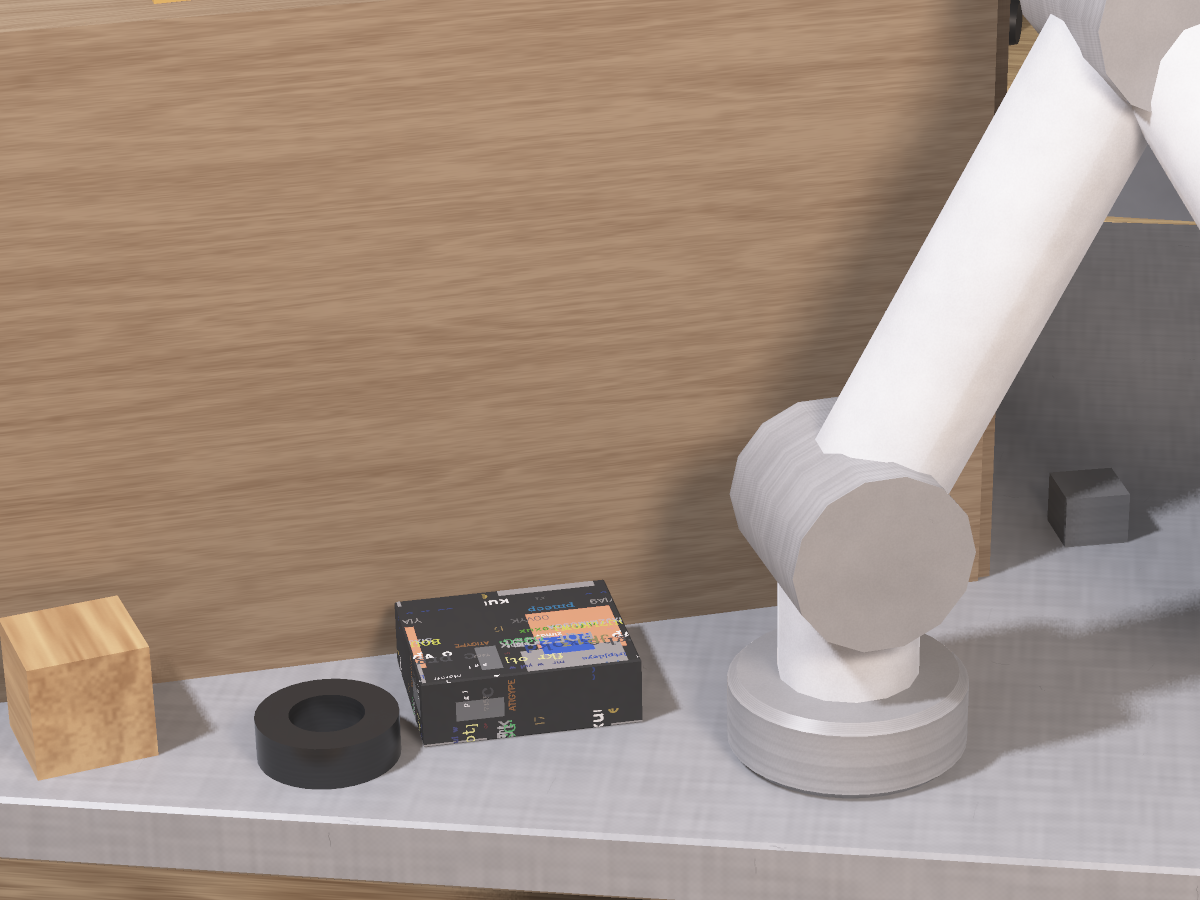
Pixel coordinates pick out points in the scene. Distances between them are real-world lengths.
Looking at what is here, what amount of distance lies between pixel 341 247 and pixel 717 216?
6.41 inches

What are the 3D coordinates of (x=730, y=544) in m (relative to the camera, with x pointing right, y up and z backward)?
(0.059, -0.043, -1.424)

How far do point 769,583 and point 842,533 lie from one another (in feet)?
0.662

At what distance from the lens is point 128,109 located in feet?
4.197

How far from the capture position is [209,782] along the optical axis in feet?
4.285

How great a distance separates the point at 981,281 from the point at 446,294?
242mm

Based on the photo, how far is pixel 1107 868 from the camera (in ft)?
4.054

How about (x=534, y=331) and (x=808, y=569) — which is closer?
(x=808, y=569)

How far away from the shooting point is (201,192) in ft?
4.266

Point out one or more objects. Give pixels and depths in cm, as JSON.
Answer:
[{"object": "block", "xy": [1088, 507], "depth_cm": 148.5}]

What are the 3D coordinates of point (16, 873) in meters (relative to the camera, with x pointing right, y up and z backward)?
(-0.503, -0.365, -2.728)

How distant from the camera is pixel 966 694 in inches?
51.21

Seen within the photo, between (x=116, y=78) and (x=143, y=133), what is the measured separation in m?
0.026

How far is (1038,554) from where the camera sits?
148.5 cm

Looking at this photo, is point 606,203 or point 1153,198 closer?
point 606,203

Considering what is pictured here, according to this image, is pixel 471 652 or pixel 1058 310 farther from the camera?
pixel 1058 310

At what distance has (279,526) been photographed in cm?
136.9

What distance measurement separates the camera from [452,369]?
1.358m
